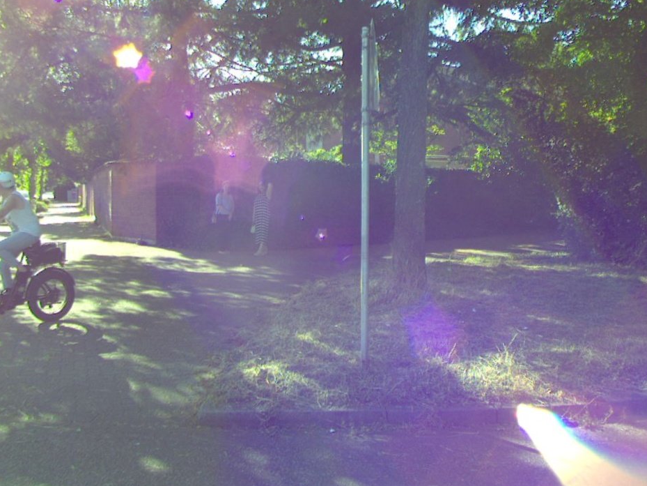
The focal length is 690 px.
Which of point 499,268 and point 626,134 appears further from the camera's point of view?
point 626,134

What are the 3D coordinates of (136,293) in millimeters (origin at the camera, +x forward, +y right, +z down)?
(9700, -2658, 682)

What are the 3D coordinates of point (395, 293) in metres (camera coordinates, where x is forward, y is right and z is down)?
(8.12, 0.83, 0.56)

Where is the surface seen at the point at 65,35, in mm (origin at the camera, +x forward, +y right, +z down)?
(13265, -5162, -3985)

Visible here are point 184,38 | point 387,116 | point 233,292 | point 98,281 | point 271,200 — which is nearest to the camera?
point 233,292

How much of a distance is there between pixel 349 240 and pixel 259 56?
5883 mm

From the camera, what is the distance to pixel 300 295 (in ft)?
29.5

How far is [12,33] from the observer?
520 inches

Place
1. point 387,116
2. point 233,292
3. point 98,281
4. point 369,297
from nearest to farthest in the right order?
point 369,297
point 233,292
point 98,281
point 387,116

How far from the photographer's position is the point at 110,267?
1212 centimetres

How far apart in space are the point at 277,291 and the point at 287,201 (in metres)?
8.00

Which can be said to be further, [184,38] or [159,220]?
[159,220]

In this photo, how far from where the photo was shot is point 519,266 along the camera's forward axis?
1227 cm

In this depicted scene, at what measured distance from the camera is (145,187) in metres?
16.3

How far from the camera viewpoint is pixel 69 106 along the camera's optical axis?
12.1 meters

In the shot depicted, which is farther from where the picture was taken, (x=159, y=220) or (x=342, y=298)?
(x=159, y=220)

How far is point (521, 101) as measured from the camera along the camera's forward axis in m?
23.3

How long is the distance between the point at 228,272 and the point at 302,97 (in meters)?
3.79

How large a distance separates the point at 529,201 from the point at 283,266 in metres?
13.7

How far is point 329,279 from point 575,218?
6133 mm

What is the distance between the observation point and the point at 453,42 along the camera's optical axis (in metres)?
15.0

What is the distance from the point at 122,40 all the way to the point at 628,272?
960cm

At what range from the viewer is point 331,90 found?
1458 cm
